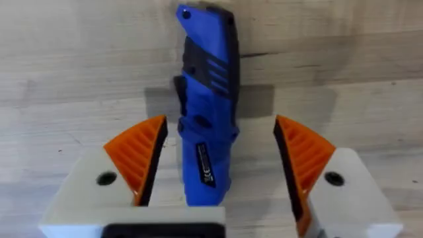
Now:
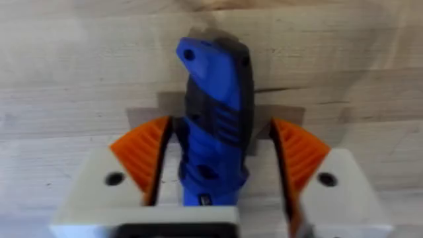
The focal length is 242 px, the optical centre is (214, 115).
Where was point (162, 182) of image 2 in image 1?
[162, 146]
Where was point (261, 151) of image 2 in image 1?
[249, 114]
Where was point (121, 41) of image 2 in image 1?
[130, 12]
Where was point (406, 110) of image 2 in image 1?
[369, 72]
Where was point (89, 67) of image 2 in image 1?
[103, 35]
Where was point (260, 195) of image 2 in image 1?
[250, 159]
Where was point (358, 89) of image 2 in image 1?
[326, 53]
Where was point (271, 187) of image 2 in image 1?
[260, 150]
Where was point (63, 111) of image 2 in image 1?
[78, 76]
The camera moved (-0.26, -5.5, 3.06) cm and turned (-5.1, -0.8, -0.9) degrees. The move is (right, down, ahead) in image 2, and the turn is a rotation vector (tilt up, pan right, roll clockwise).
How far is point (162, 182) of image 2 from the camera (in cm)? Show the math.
In image 1: (162, 146)
Lens distortion: small
Without the rotation = (162, 146) rotated by (5.1, 0.8, 0.9) degrees = (166, 123)
Parallax in y = 123 − 182 = -59 px
Pixels from centre = 123 − 115 = 8 px
Depth = (focal length × move down − pixels from centre × move ahead) / parallax = (242 × (-5.5) − 8 × 3.06) / (-59) = (-1331 − 24.48) / (-59) = -1355.48 / (-59) = 23.0 cm
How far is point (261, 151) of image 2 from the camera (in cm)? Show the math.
In image 1: (249, 114)
Lens distortion: small
Without the rotation = (249, 114) rotated by (5.1, 0.8, 0.9) degrees = (253, 93)
Parallax in y = 93 − 151 = -58 px
Pixels from centre = 93 − 115 = -22 px
Depth = (focal length × move down − pixels from centre × move ahead) / parallax = (242 × (-5.5) − (-22) × 3.06) / (-58) = (-1331 − (-67.32)) / (-58) = -1263.68 / (-58) = 21.8 cm
